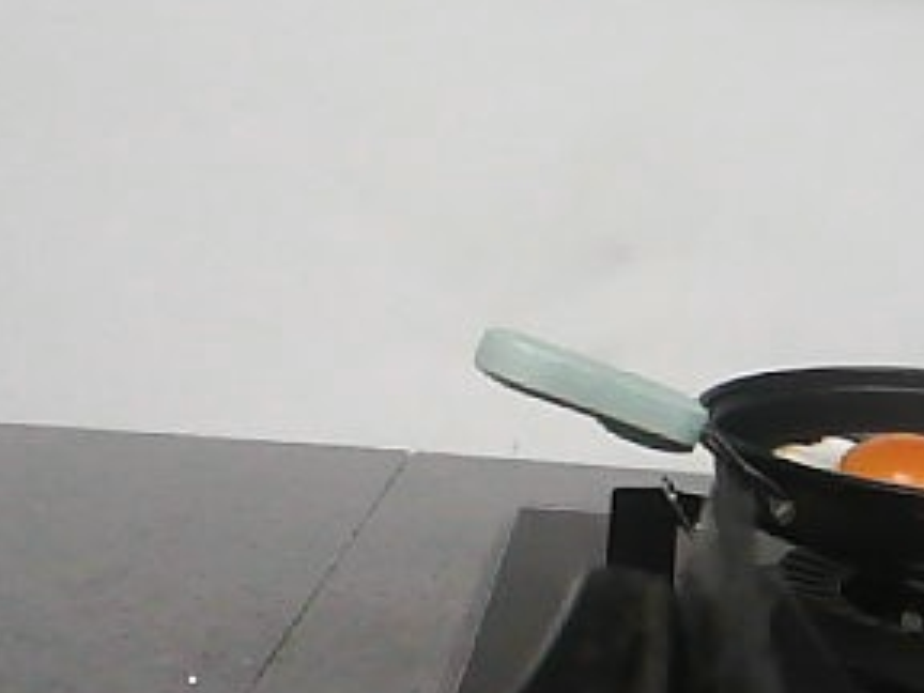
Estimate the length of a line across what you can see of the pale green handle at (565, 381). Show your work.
Physical size ~ 6.2 cm
Edge pixels: (480, 347), (700, 435)
Size in pixels = sqrt((700 - 480)**2 + (435 - 347)**2) = 237 px
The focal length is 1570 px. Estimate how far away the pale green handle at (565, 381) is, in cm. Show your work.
Distance from the camera = focal length * physical size / size in pixels = 1570 * 6.2 / 237 = 41.1 cm
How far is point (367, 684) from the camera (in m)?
0.473
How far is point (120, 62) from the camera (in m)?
0.719
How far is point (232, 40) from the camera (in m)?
0.718
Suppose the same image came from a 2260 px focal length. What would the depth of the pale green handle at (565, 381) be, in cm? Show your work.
Distance from the camera = focal length * physical size / size in pixels = 2260 * 6.2 / 237 = 59.1 cm
